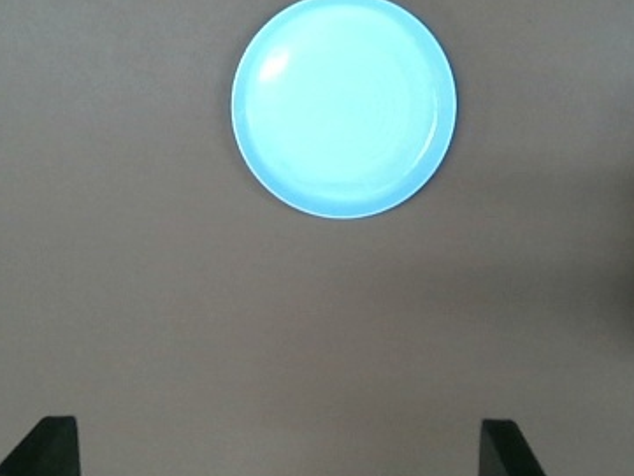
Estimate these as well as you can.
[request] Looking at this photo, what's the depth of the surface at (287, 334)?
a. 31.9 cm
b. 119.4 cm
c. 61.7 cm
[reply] c
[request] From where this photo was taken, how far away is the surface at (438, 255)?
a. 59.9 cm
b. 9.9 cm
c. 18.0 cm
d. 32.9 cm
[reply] a
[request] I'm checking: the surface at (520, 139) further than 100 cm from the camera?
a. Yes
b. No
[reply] b
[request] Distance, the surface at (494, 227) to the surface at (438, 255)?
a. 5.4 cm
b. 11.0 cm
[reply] a
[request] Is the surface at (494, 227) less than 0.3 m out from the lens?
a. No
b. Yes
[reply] a
